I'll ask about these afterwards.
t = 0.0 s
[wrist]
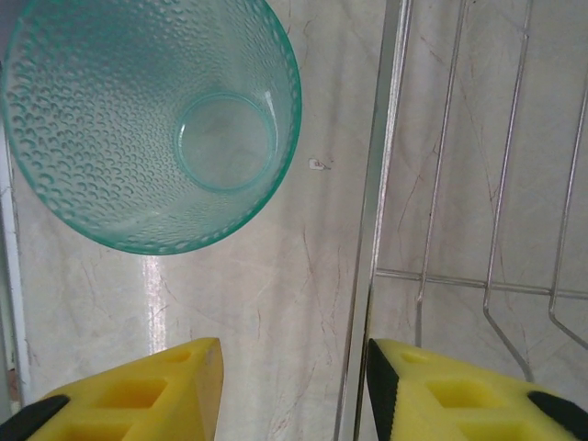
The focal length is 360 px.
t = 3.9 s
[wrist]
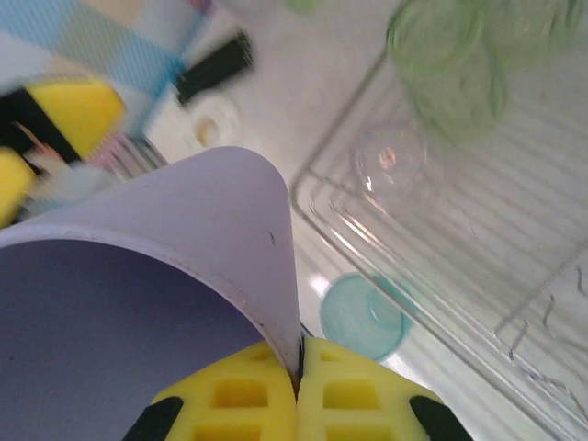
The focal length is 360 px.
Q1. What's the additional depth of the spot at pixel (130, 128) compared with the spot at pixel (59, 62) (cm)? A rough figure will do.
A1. 15 cm

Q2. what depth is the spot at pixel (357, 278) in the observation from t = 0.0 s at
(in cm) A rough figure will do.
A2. 19 cm

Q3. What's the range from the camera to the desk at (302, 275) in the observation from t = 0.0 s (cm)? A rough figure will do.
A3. 19 cm

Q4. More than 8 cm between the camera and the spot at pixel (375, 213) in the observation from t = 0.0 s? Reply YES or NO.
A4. YES

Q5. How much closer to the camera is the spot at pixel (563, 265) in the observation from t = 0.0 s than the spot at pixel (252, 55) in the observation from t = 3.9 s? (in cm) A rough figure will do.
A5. 35 cm

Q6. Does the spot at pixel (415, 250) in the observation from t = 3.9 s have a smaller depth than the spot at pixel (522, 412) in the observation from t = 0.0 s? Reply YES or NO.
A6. NO

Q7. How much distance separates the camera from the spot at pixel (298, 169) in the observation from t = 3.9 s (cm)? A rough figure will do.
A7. 48 cm

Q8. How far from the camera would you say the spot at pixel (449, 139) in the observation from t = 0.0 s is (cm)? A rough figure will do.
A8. 18 cm

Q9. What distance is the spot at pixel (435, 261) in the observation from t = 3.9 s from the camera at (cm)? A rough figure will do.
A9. 38 cm

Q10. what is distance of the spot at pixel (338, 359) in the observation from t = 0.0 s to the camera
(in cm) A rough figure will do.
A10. 20 cm

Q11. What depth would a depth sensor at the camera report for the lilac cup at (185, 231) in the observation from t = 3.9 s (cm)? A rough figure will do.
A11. 7 cm

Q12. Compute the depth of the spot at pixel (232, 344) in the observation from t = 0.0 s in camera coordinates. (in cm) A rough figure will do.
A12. 20 cm

